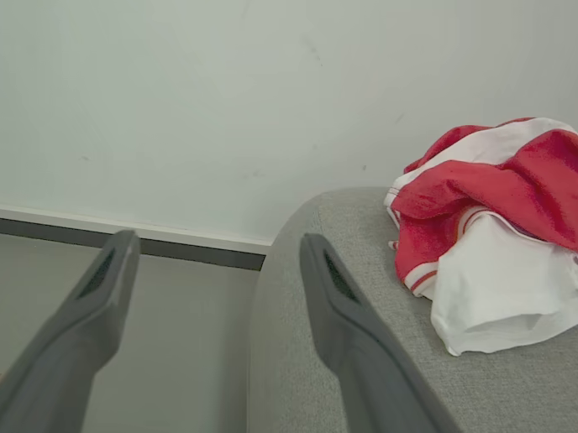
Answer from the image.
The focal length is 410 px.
Prompt: Give me the depth of the seat located at column 570, row 404.
Response: 24.8cm.

Prompt: depth of the clothing located at column 561, row 219
Response: 32.2cm.

Prompt: camera to the spot at pixel column 110, row 273 distance pls
Response: 8.6cm.

Prompt: Give me the depth of the spot at pixel column 334, row 36.
Response: 61.6cm.

Prompt: nearer the camera? the spot at pixel column 130, row 192 or the spot at pixel column 149, row 346
Response: The spot at pixel column 149, row 346.

Prompt: I'd like the distance from the camera to the spot at pixel column 480, row 358.
Response: 27.3cm.

